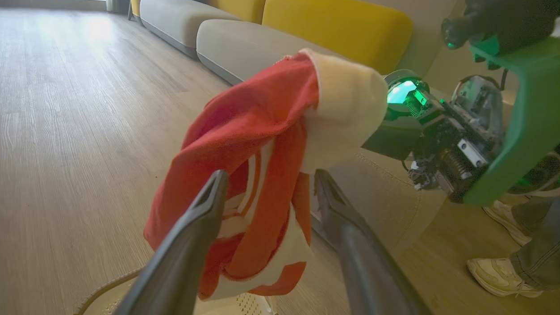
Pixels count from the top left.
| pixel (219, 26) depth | 1386 mm |
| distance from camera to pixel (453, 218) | 938 mm |
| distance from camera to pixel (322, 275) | 613 mm |
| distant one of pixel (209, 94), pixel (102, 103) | pixel (209, 94) |
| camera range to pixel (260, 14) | 1811 mm |
